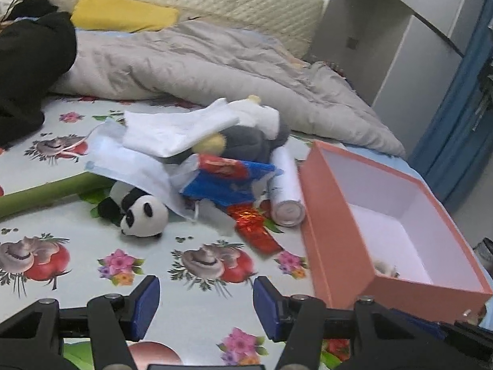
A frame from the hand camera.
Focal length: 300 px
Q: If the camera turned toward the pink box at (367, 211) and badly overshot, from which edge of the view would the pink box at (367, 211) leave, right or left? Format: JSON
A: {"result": "left"}
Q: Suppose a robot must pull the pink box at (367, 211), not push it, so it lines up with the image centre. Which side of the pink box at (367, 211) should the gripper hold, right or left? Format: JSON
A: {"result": "left"}
